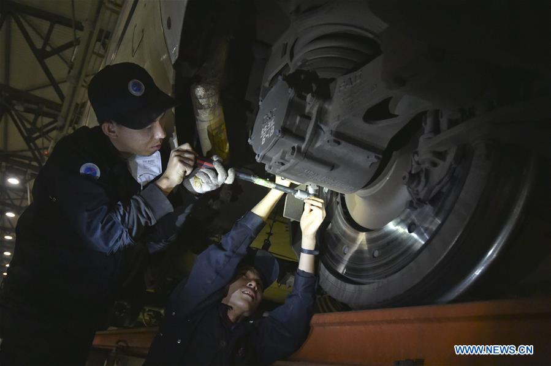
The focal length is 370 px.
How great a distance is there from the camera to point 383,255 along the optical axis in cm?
100

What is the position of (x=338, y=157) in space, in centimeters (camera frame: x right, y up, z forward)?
(17, 7, 99)

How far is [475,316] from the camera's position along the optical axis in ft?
2.13

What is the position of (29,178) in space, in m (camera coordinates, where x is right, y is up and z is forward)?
(-4.46, 0.08, 6.67)

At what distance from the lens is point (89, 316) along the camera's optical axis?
120 centimetres

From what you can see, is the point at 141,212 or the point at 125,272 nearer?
the point at 141,212

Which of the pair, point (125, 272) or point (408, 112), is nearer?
point (408, 112)

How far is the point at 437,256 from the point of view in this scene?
803 millimetres

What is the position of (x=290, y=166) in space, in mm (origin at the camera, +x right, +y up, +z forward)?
(43, 47, 1025)

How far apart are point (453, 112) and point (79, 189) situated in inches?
39.6

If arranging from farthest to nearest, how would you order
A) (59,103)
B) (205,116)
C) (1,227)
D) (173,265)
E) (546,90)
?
(1,227) → (59,103) → (173,265) → (205,116) → (546,90)

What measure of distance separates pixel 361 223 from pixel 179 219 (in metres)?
0.70

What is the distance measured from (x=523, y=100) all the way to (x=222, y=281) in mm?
1067

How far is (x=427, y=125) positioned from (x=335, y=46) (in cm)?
33

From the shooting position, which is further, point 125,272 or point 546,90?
point 125,272

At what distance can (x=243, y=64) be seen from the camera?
4.37 ft

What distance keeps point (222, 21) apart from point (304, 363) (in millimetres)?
1042

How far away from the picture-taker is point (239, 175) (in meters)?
1.26

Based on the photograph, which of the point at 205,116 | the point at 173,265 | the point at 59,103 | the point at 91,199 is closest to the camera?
the point at 91,199

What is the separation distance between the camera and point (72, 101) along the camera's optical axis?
4086 mm

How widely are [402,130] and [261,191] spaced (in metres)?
0.78

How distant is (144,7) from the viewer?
1781 millimetres

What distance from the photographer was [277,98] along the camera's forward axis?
1011 mm
